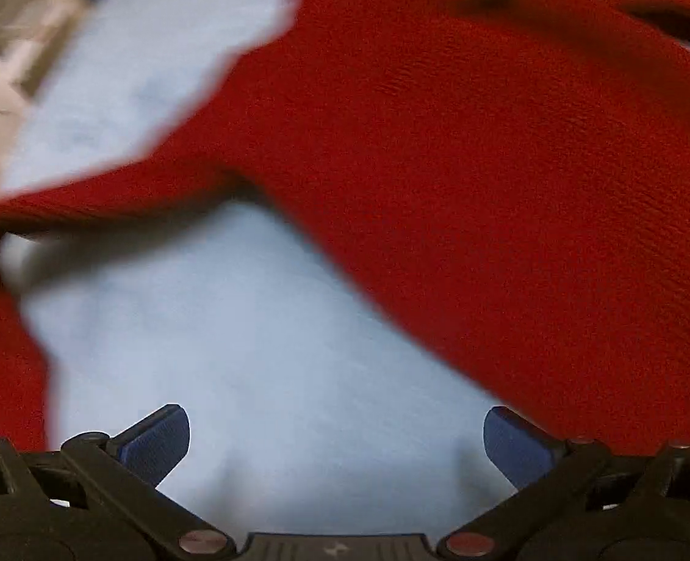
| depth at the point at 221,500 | 22.2cm |
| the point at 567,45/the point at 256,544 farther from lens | the point at 567,45 |
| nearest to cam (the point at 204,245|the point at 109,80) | the point at 204,245 |
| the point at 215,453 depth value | 23.8cm |
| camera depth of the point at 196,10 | 64.3cm |
